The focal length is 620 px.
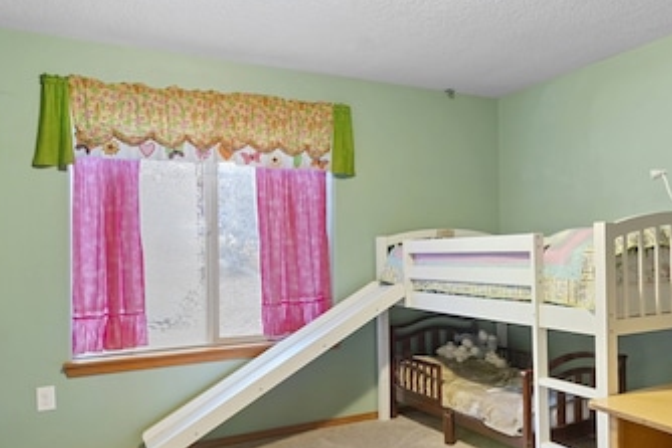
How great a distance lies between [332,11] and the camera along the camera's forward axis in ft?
9.64

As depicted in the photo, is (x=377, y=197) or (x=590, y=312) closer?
(x=590, y=312)

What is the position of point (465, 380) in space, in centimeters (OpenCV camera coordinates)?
(75, 90, 340)

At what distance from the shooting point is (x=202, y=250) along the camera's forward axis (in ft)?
12.2

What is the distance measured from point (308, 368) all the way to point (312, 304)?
0.41 m

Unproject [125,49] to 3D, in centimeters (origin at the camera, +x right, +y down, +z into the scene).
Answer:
(-108, -91, 355)

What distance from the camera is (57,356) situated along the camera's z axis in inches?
133

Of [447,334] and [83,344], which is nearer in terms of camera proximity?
[83,344]

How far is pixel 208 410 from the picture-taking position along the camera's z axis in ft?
10.5

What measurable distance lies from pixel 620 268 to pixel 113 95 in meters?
2.68

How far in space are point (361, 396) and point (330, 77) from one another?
2.06 m

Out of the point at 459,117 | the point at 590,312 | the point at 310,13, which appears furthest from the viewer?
the point at 459,117

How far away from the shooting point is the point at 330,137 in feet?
12.9

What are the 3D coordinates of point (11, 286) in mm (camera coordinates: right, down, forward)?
(-1580, 324, 3312)

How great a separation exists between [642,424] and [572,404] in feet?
2.59

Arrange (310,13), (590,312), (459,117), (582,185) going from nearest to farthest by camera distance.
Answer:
(590,312) < (310,13) < (582,185) < (459,117)

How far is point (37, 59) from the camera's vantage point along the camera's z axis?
3.39 meters

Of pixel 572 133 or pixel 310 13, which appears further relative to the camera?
pixel 572 133

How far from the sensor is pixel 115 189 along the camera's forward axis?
3.49m

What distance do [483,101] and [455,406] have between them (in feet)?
7.38

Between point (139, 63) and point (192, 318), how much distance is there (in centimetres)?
143

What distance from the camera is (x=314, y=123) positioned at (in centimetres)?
389

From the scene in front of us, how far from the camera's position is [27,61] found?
3376 millimetres
